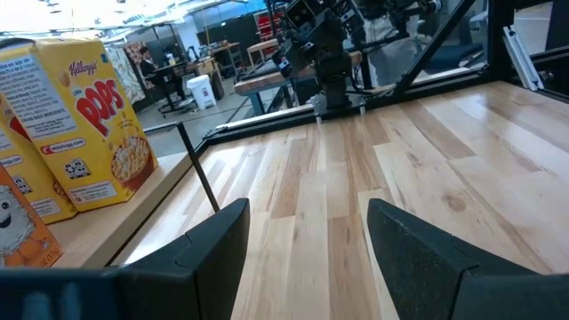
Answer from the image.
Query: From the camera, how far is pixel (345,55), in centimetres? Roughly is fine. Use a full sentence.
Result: The camera sees pixel (345,55) at a depth of 65 centimetres.
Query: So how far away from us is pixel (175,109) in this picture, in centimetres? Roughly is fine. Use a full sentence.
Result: Looking through the camera, pixel (175,109) is about 579 centimetres away.
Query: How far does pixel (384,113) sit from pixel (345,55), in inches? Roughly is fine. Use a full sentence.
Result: Measured point to point, pixel (345,55) and pixel (384,113) are 6 inches apart.
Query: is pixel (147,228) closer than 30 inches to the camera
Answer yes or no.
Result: yes
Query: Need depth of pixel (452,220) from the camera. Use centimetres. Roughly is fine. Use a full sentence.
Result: In this image, the depth of pixel (452,220) is roughly 31 centimetres.
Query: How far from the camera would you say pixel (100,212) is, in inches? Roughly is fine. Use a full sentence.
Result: Pixel (100,212) is at a depth of 9 inches.
